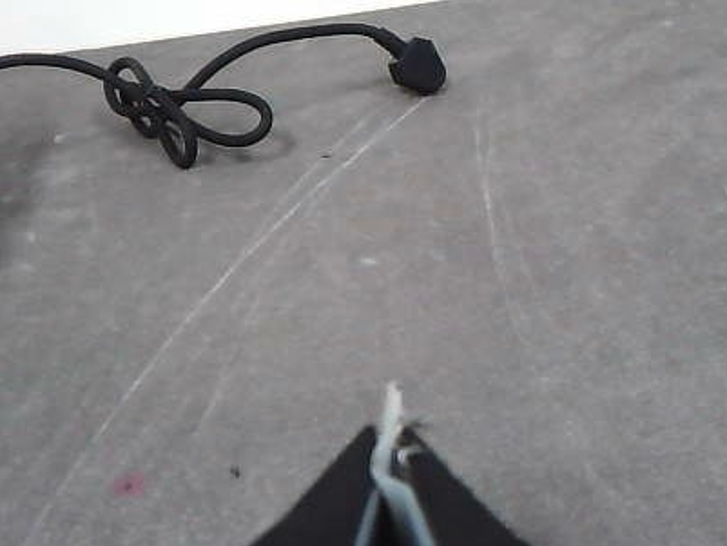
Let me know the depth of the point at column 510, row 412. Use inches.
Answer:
Roughly 11.6 inches.
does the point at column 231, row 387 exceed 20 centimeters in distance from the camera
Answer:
yep
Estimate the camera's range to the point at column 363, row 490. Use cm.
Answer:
Depth: 10.2 centimeters.
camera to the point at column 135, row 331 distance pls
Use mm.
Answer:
About 363 millimeters.
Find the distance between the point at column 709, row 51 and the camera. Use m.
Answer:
I'd estimate 0.570 meters.
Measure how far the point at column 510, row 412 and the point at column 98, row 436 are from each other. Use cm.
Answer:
Around 15.3 centimeters.
